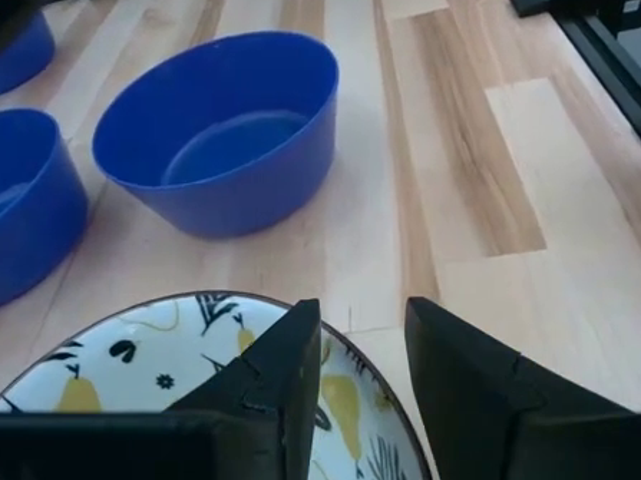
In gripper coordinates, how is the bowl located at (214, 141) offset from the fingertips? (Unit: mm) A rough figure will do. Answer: left: 77 mm, up: 16 mm and forward: 188 mm
